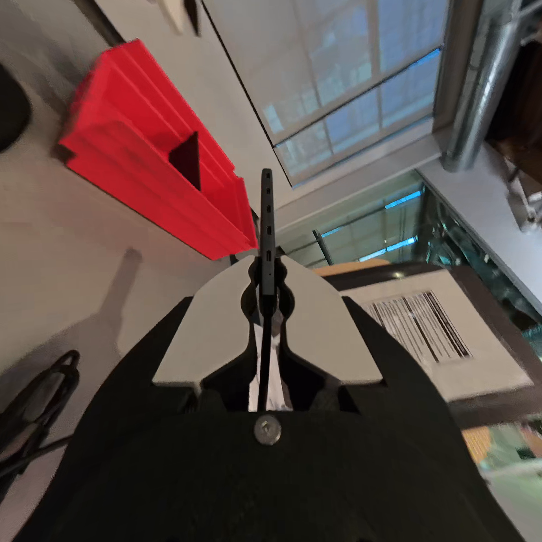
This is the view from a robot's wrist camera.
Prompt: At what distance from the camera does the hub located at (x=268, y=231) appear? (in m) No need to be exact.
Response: The depth is 0.14 metres.

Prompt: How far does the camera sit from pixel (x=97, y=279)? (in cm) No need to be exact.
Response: The depth is 24 centimetres.

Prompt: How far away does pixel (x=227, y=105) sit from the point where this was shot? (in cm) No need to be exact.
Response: 243 centimetres, roughly.

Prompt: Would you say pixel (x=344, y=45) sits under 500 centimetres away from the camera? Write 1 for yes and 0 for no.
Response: 1

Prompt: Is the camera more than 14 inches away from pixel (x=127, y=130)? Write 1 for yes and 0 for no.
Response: 0

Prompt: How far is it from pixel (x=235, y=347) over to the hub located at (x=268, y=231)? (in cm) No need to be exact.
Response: Just about 8 centimetres.

